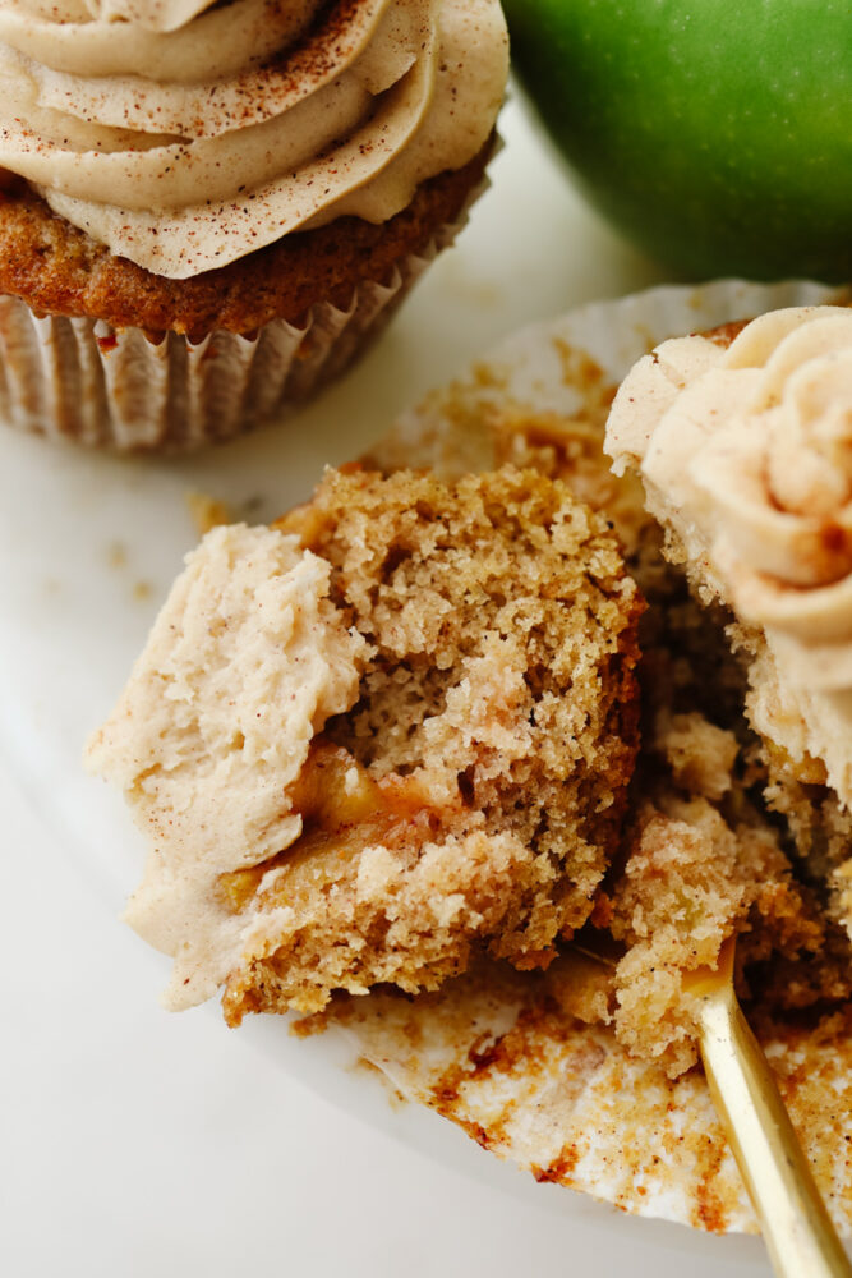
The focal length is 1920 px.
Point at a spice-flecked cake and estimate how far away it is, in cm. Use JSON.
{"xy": [381, 739], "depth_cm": 20.7}
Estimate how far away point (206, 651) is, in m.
0.204
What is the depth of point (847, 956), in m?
0.212
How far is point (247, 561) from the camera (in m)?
0.207
